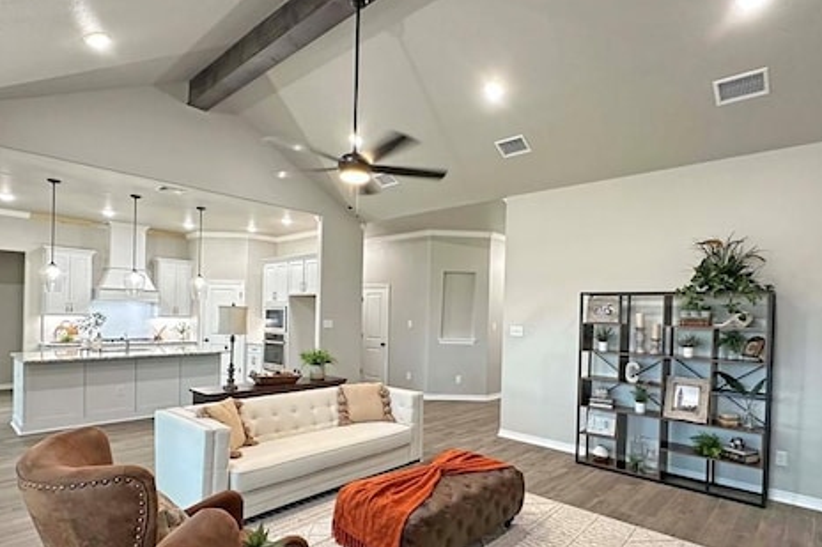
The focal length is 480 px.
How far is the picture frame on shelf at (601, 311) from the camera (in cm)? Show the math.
Edge pixels: (585, 309), (620, 309)
Actual size ≈ 36.0 cm
Size in pixels = 620 - 585 = 35 px
Distance = focal length · actual size / size in pixels = 480 · 36.0 / 35 = 493.7 cm
